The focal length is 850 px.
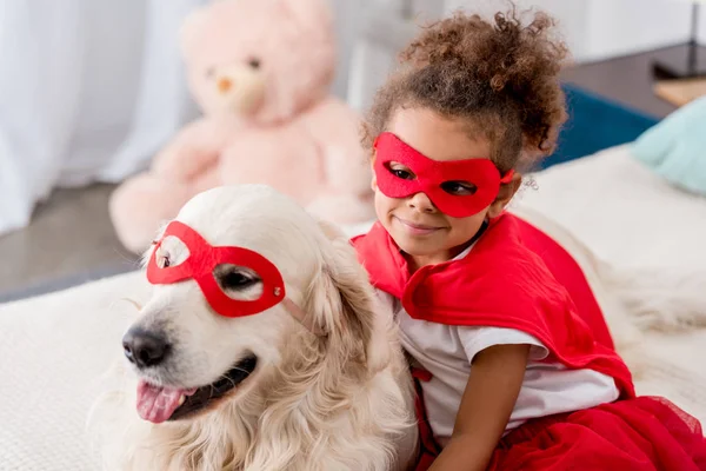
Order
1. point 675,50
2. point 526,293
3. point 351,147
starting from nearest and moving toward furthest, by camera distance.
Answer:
point 526,293 → point 351,147 → point 675,50

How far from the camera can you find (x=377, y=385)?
100 centimetres

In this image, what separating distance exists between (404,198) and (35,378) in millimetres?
657

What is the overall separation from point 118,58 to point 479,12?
2192mm

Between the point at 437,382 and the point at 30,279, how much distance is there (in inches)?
69.9

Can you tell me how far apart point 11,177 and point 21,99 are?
0.26 meters

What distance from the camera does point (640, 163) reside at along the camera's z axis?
82.4 inches

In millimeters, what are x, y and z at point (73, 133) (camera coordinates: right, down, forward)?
(-1020, -371, 3109)

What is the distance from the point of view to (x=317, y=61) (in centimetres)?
240

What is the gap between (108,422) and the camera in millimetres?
1075

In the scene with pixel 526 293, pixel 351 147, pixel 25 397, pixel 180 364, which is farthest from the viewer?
pixel 351 147

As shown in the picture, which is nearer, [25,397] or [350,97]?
[25,397]

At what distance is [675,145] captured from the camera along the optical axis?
2016 millimetres

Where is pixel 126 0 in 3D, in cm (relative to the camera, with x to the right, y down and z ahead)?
(-81, -84, 304)

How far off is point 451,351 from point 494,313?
87mm

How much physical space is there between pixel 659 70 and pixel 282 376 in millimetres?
2165

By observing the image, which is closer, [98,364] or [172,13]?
[98,364]

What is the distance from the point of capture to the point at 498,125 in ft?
3.49

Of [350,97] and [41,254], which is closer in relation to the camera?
[41,254]

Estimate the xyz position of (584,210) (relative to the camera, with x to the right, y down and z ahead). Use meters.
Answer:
(0.52, -0.06, 1.90)

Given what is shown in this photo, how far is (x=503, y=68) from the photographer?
107 cm

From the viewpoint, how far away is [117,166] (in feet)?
10.2

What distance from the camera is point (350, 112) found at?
8.24 ft
